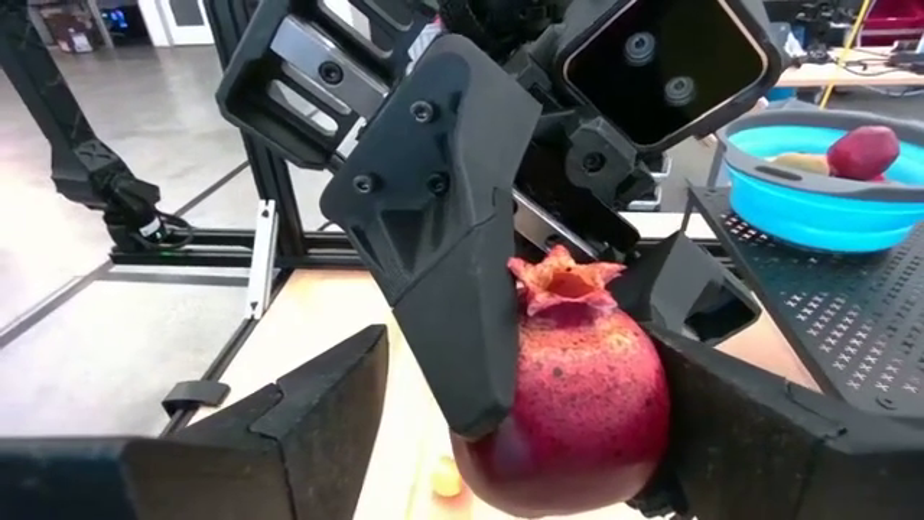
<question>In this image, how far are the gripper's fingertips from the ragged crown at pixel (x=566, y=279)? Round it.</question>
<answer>about 0.03 m</answer>
